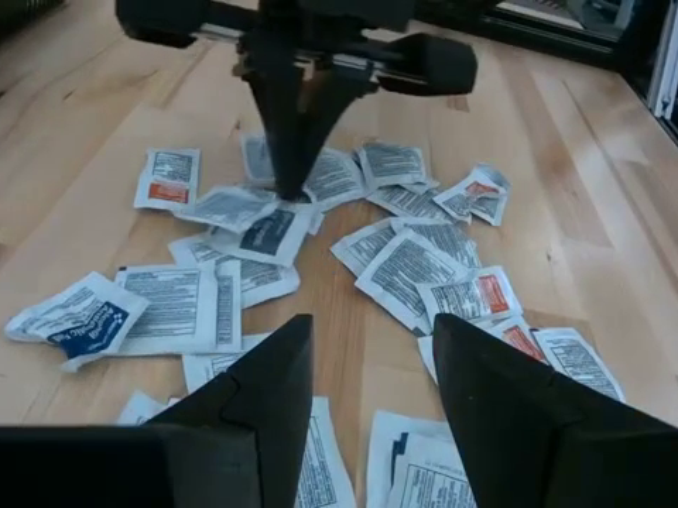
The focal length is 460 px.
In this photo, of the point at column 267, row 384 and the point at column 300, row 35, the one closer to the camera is the point at column 267, row 384.
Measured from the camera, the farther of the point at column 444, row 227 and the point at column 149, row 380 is the point at column 444, row 227.
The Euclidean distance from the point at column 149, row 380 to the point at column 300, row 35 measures 179 mm.
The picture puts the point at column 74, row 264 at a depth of 219 mm.
